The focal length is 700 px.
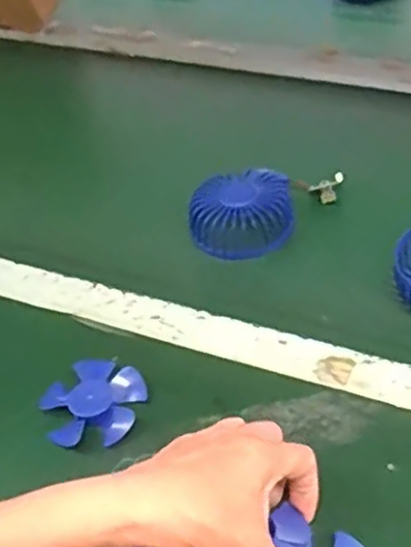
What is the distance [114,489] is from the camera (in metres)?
0.329

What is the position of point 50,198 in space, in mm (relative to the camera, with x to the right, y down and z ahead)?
(-201, -94, 953)

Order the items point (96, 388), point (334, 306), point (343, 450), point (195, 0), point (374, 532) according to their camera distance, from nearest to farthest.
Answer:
point (374, 532) → point (343, 450) → point (96, 388) → point (334, 306) → point (195, 0)

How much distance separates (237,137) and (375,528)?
0.542 metres

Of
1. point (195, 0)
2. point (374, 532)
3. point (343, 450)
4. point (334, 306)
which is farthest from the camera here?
point (195, 0)

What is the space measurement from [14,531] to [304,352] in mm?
248

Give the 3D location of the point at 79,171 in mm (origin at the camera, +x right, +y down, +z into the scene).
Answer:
(-160, -128, 942)

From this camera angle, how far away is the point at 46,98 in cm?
92.1

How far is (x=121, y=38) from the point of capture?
856mm

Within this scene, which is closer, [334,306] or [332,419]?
[332,419]

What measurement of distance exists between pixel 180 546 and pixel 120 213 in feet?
2.148

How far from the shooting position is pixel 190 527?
1.040 ft

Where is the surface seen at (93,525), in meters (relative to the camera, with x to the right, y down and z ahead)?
(-0.051, 0.115, 0.311)

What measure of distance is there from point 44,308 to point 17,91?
450 mm

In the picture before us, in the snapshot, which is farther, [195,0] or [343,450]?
[195,0]

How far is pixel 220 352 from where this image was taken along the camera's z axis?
1.640 ft

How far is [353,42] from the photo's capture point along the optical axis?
0.898 m

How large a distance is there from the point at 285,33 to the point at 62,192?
1.148 feet

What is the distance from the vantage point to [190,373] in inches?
19.48

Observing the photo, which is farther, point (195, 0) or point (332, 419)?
point (195, 0)

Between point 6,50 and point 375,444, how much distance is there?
0.697 m

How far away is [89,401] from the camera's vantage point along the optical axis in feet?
1.551

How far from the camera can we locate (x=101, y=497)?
323 millimetres
